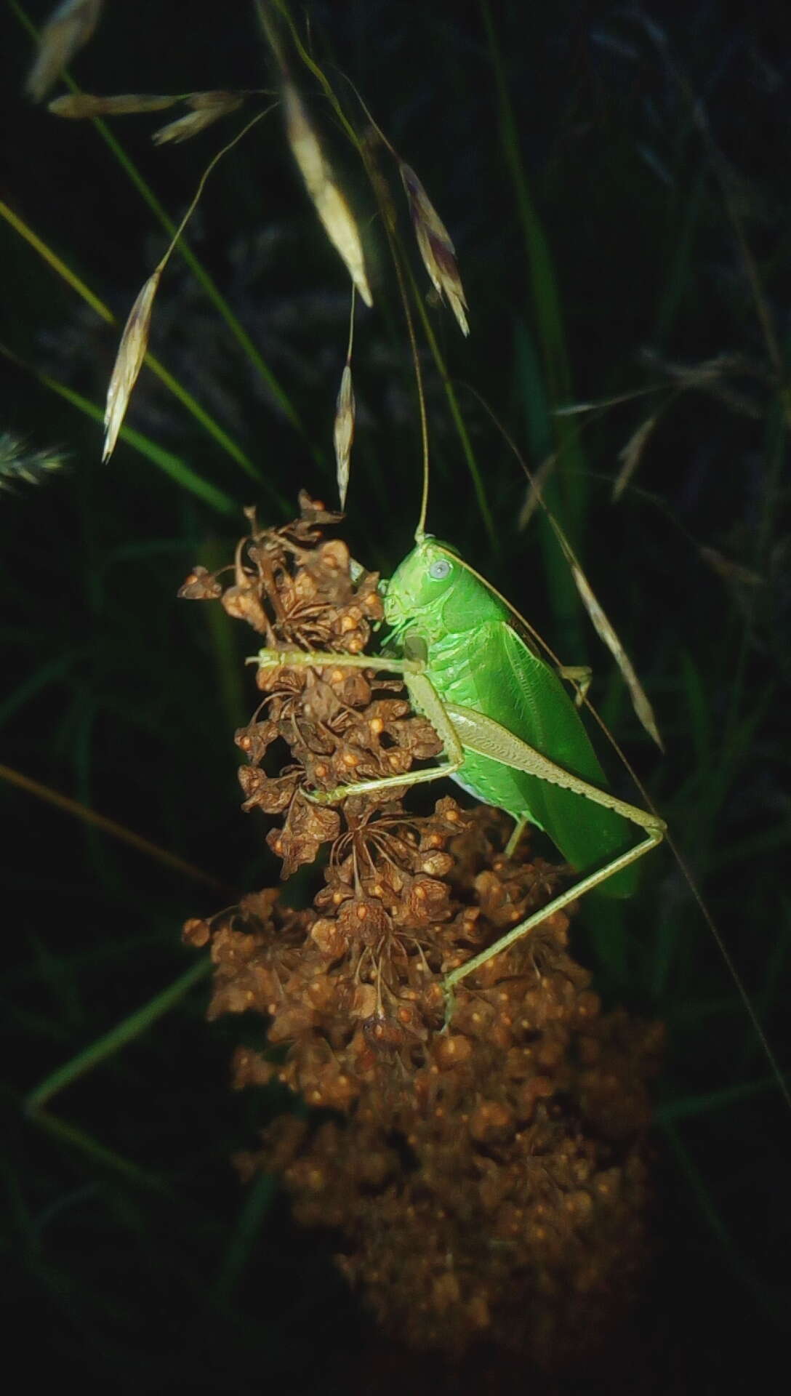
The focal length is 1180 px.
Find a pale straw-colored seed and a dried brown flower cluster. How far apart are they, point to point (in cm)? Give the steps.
Pale straw-colored seed: at (326, 192), depth: about 8.9 cm
Dried brown flower cluster: at (364, 1036), depth: about 10.6 cm
Gap in the image plane: about 6.9 cm
Depth gap = 10.6 - 8.9 = 1.7 cm
Total distance = sqrt(gap in the image plane^2 + depth gap^2) = sqrt(6.9^2 + 1.7^2) = 7.1 cm
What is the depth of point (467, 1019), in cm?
11.1
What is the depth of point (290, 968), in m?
0.111
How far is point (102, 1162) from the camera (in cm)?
13.4
